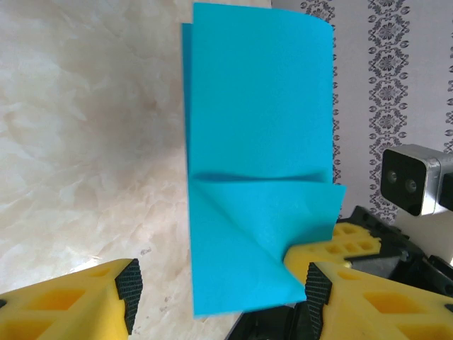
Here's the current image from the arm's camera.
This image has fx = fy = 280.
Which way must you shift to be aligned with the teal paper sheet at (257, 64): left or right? right
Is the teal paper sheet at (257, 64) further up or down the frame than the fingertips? up
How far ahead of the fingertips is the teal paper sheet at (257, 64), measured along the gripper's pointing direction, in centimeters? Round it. 11 cm
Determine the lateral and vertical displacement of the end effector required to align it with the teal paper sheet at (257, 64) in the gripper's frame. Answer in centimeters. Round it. 2 cm to the right; 6 cm up
